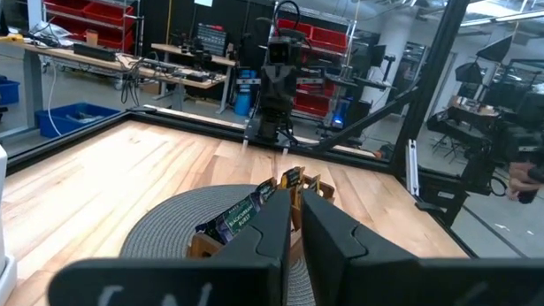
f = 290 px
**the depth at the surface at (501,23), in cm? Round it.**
437 cm

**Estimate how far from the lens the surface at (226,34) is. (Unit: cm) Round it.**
478 cm

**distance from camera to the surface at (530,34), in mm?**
4155 mm

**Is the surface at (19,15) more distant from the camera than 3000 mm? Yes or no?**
Yes

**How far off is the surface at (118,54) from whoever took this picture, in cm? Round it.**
228 cm

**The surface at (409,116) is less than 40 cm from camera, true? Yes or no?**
No

